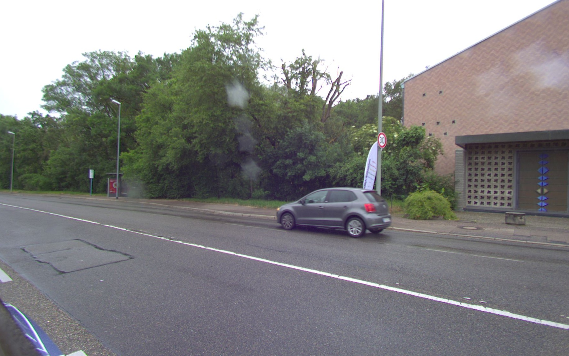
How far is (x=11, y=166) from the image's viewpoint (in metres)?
62.6

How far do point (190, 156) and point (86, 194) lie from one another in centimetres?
2838

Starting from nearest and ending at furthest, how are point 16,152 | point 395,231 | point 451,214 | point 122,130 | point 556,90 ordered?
point 395,231, point 451,214, point 556,90, point 122,130, point 16,152

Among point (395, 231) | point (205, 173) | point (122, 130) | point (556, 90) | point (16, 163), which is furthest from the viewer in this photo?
point (16, 163)

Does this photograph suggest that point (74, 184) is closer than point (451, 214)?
No

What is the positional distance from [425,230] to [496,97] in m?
14.2

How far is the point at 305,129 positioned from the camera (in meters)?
19.6

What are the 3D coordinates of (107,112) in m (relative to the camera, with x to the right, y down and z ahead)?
(-28.39, -10.19, 49.15)

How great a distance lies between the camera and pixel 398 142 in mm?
18514

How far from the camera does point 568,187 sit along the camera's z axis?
1517cm

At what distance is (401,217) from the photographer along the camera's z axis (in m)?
8.25

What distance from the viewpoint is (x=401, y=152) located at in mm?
17711

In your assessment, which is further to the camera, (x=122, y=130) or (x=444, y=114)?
(x=122, y=130)

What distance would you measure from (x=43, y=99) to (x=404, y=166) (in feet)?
173

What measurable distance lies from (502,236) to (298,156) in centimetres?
1177

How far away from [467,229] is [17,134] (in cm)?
7057

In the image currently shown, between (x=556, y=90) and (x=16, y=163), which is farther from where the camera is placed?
(x=16, y=163)

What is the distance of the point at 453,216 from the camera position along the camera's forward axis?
42.3ft

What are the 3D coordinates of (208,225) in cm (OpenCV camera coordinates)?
(-276, 167, 1122)

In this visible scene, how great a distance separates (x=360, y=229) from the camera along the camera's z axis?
8.83 metres

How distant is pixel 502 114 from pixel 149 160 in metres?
29.2

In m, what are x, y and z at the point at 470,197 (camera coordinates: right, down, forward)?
(10.46, 1.06, 17.65)

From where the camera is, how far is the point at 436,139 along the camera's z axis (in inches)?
787
